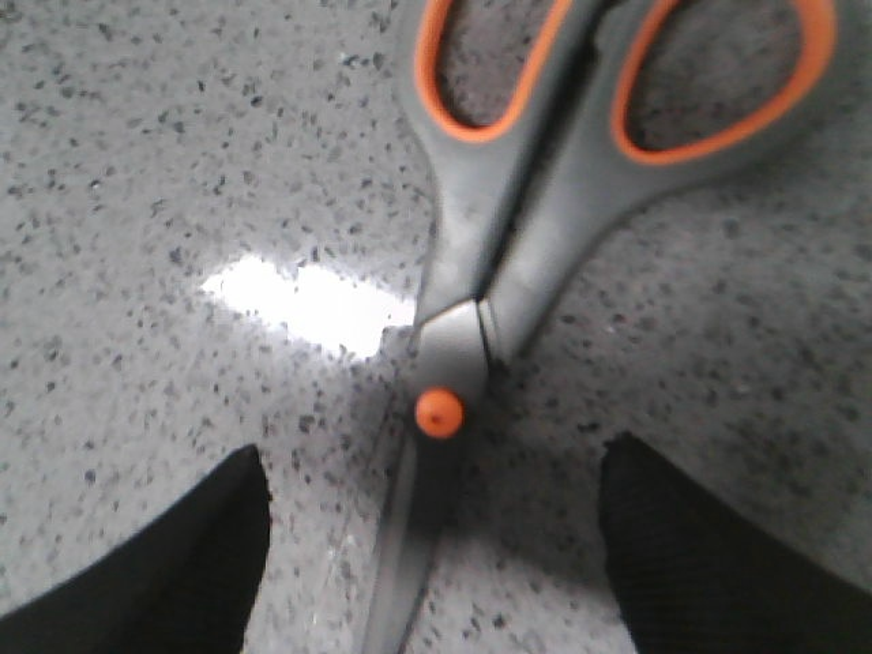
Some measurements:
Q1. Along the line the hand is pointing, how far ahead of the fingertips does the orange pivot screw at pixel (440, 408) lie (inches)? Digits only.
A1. 1.0

